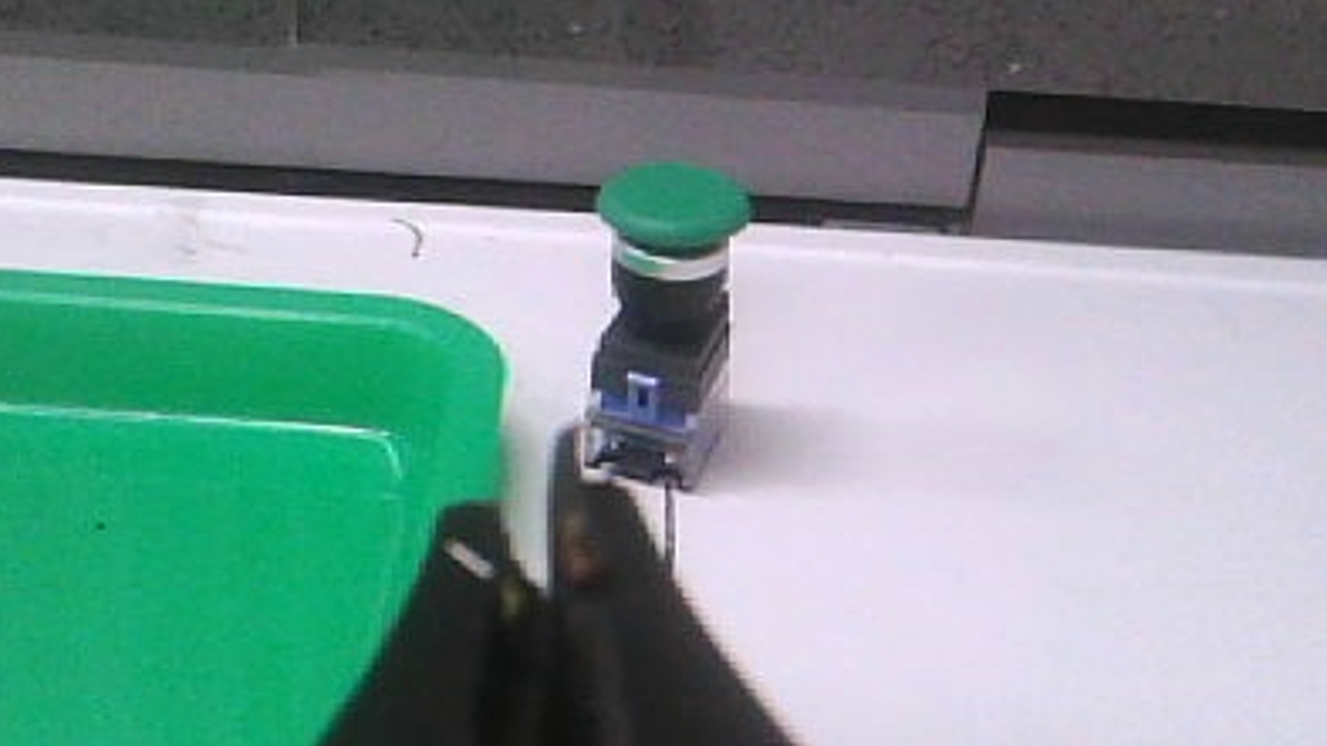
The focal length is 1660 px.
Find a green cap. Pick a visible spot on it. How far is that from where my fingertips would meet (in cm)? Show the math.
Where the fingertips would meet: at (552, 626), depth ~ 11.7 cm
Green cap: at (660, 207), depth ~ 40.5 cm
Forward = object depth - fingertip depth = 40.5 - 11.7 = 28.8 cm
Right of the fingertips ~ 3.4 cm
Down from the fingertips ~ -2.3 cm
Total distance = sqrt(forward**2 + right**2 + down**2) = sqrt(28.8**2 + 3.4**2 + (-2.3)**2) = 29.1 cm
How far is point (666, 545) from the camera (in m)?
0.40
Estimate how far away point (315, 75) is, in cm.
55.9
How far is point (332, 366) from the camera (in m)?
0.44
